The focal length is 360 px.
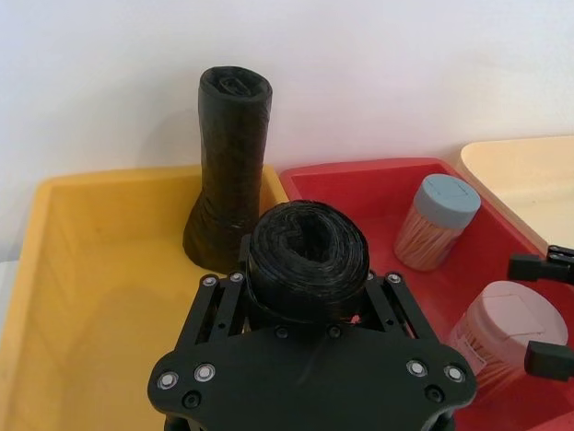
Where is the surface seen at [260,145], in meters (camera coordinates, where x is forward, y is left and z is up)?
(0.249, 0.018, 0.048)

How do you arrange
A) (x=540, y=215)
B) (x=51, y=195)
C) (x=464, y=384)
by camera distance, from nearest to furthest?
(x=464, y=384) < (x=51, y=195) < (x=540, y=215)

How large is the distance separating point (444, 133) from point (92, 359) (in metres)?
0.376

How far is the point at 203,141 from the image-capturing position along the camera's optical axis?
0.249 m

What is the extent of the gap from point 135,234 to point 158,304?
77 millimetres

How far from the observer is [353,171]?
35.6 centimetres

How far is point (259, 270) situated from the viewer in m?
0.132

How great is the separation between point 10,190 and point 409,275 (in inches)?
14.14

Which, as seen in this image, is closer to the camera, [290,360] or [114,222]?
[290,360]

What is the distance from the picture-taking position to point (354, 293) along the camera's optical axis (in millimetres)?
129

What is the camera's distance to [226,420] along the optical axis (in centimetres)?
9.6

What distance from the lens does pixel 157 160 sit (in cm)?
31.2

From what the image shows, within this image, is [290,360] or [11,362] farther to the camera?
[11,362]

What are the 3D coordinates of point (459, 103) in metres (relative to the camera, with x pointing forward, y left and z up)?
(0.355, -0.170, 0.111)

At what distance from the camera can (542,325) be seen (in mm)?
220

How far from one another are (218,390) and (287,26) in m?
0.246

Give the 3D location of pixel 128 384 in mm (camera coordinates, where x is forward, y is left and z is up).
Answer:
(243, 107, -114)

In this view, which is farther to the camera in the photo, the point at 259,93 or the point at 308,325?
the point at 259,93

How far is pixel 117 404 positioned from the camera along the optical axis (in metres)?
0.233

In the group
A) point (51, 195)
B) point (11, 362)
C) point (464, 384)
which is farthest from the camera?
point (51, 195)

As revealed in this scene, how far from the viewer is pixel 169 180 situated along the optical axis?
0.312 metres

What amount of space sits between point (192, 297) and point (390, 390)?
227 millimetres

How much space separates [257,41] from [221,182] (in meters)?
0.108
